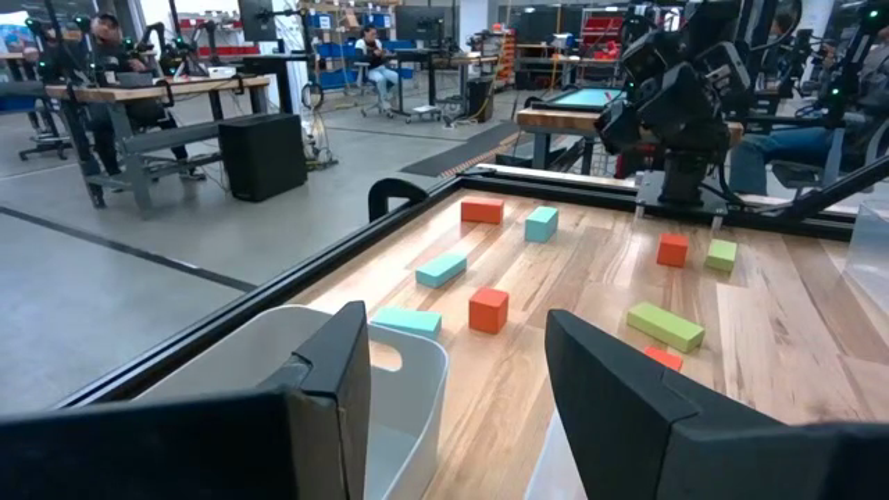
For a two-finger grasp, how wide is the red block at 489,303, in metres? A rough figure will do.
Maybe 0.03 metres.
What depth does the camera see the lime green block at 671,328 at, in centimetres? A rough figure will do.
Approximately 40 centimetres.
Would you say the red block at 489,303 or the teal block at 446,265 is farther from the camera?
Looks like the teal block.
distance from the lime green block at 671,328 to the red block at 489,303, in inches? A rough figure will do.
I get 6 inches.
